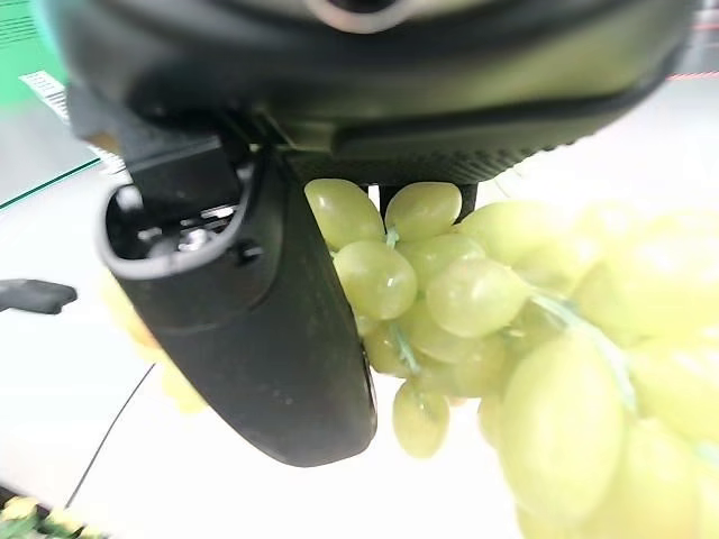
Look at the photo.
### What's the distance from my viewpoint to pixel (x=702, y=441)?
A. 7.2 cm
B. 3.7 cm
A.

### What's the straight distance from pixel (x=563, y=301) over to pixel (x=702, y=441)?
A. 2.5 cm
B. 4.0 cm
B.

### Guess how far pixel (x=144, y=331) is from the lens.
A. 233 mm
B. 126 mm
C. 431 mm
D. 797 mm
B.

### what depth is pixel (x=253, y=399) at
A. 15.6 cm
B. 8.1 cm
B.

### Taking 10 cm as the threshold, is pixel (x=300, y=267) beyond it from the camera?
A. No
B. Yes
A.

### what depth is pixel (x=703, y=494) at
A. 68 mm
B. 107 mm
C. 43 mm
A.

